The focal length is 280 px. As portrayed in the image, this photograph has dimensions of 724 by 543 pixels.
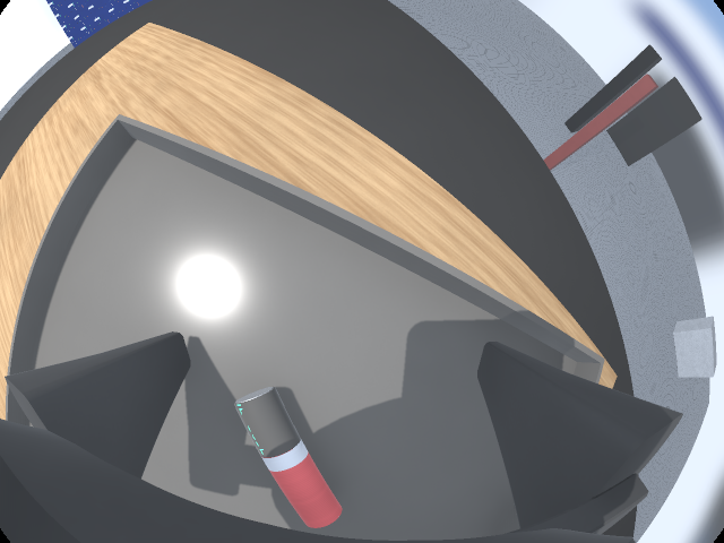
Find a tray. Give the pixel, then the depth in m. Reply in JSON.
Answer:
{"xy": [290, 325], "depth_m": 0.087}

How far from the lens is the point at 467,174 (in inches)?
4.45

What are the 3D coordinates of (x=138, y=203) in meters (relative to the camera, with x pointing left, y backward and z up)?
(0.093, -0.086, 0.028)

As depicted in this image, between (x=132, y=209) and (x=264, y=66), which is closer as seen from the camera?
(x=132, y=209)

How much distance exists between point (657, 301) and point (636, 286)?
507mm

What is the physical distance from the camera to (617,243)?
1.353 m

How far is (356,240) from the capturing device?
0.304 ft

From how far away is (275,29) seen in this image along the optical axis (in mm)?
120

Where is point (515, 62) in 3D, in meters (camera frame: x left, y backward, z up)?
(-1.288, -1.599, 1.754)

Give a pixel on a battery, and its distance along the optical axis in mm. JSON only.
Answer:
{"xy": [287, 457], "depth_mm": 65}

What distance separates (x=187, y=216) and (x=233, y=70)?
8.9 centimetres

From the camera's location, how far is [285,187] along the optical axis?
0.080m

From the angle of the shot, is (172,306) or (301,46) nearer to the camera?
(172,306)

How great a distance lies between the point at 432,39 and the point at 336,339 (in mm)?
195

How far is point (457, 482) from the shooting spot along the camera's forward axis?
8.2cm

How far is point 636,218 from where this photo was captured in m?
1.480

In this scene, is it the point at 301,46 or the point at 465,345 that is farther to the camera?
the point at 301,46

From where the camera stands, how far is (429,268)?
0.086 metres
